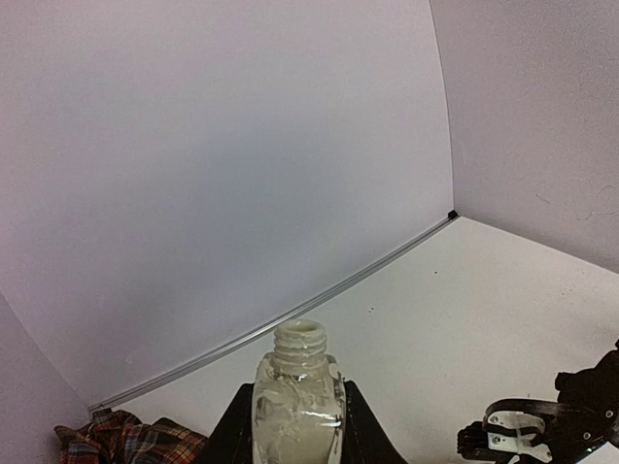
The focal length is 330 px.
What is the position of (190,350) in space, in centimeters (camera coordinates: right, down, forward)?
(-25.7, 26.1, 66.0)

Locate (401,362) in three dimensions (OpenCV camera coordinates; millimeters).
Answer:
(165, 232, 543)

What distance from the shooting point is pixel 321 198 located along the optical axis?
71.8cm

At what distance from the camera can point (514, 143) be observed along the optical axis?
0.718 metres

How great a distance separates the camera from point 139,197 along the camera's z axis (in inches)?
20.59

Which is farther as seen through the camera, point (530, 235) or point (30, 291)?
point (530, 235)

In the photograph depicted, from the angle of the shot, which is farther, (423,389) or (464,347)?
(464,347)

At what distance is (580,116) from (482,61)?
286 mm

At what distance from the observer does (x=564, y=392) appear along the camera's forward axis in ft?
0.610

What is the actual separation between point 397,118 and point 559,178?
17.16 inches

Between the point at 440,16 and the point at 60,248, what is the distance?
1.036m

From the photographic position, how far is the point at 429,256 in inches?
31.70

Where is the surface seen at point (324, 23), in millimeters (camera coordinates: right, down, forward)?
(33, -431, 593)

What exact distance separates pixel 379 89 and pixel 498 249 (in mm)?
496

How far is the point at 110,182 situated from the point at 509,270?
846mm

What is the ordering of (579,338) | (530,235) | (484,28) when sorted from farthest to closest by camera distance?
(530,235) → (484,28) → (579,338)

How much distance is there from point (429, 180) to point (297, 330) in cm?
89.4

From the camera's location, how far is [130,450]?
0.375 metres

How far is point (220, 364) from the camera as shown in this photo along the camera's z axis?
0.632 m

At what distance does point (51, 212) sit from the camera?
445 millimetres

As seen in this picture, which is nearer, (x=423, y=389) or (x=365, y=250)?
(x=423, y=389)

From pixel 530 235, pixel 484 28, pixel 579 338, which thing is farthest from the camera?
pixel 530 235

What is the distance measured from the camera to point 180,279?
605 mm
